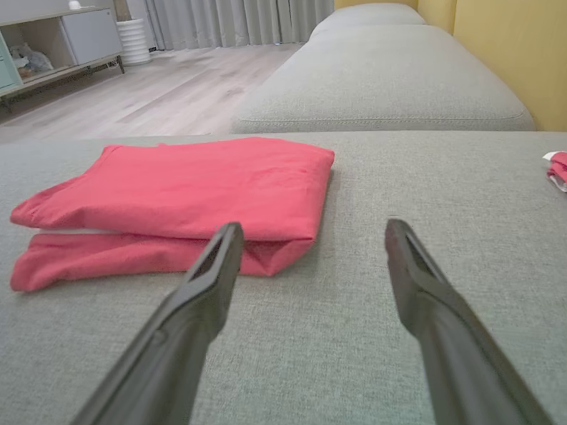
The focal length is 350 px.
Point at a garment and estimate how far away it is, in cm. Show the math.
Location: (129, 219)
Opposite edges: (14, 222), (323, 201)
Apparent size = √((323 − 14)² + (222 − 201)²) = 310 px
Real size ≈ 21.5 cm
Depth = focal length × real size ÷ apparent size = 350 × 21.5 ÷ 310 = 24.3 cm
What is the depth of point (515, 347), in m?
0.176
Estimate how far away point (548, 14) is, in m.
0.596
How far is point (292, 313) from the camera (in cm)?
20.1
